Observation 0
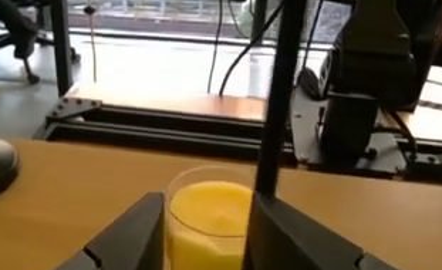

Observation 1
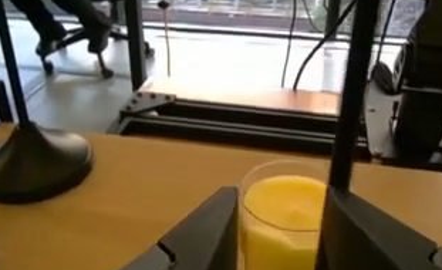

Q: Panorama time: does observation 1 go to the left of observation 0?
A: yes
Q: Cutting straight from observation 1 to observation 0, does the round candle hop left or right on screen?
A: left
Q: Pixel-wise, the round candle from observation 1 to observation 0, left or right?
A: left
